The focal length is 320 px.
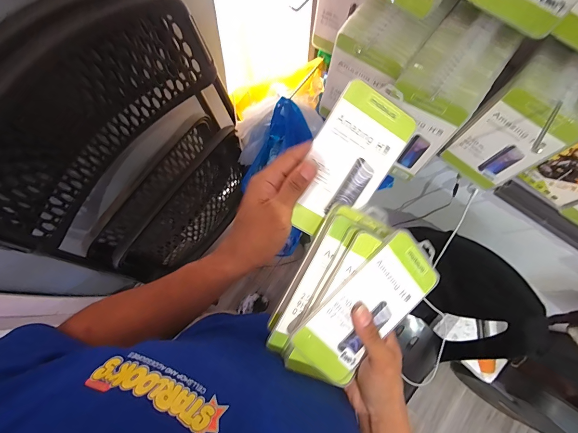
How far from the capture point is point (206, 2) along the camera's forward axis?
23.65 inches

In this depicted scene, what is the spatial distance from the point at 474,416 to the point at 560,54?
139.1cm

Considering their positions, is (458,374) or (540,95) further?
(458,374)

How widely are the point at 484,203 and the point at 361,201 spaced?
21.86 inches

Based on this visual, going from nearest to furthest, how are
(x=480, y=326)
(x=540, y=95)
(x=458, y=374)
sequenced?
(x=540, y=95) < (x=480, y=326) < (x=458, y=374)

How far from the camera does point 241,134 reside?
73.2cm

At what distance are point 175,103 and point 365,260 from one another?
1.792 ft

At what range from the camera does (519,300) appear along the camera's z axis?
0.706 m

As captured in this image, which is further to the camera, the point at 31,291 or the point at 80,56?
the point at 31,291

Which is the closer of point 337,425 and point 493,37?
point 337,425

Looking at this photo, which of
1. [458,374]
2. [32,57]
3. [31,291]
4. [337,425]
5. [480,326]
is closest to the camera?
[337,425]

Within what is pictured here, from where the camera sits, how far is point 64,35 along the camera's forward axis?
454mm

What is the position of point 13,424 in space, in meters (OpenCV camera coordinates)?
(-0.150, 0.113, 0.171)

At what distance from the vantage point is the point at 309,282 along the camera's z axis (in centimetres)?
33.5

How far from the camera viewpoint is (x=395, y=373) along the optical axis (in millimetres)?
317

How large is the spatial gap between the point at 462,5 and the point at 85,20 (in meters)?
0.510

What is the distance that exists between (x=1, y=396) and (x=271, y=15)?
960 millimetres

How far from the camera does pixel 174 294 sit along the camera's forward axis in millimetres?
335

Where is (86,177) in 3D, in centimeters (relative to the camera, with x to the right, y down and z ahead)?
(-38.8, -7.5, 60.4)

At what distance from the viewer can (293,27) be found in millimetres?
897

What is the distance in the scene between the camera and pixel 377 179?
0.348m

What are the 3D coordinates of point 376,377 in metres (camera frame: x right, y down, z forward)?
(0.089, 0.164, 0.320)

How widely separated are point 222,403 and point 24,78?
507 millimetres
